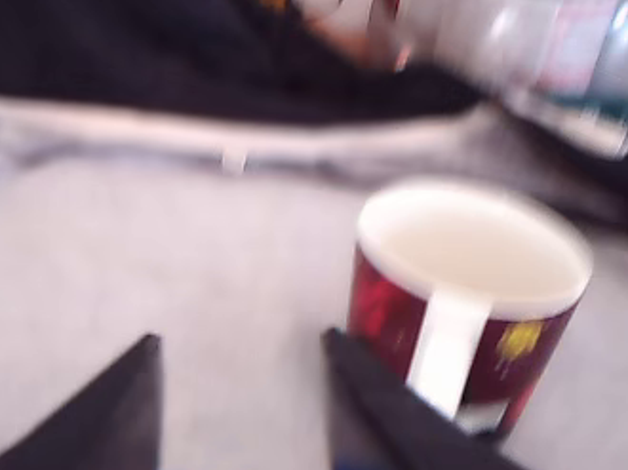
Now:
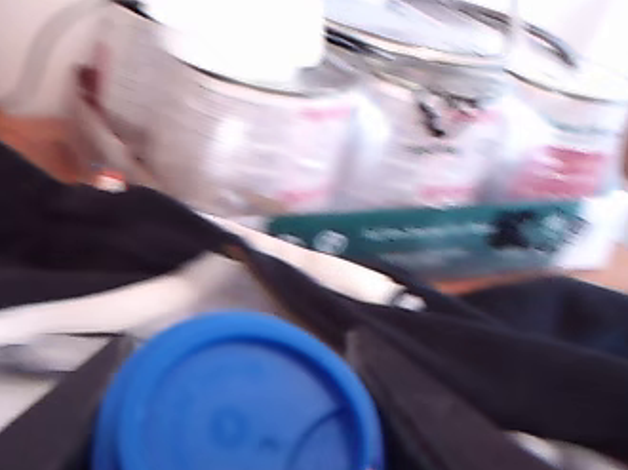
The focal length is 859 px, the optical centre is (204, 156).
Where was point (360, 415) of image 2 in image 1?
on the gripper
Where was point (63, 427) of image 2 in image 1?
on the gripper
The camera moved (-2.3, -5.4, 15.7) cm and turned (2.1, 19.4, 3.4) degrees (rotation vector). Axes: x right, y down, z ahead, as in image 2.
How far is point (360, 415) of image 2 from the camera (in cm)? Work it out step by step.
Match in image 1: it moves with the camera, so can't triangulate
Depth by eye ≈ 9.8 cm
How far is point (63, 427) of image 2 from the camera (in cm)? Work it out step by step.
Match in image 1: it moves with the camera, so can't triangulate
Depth by eye ≈ 10.0 cm
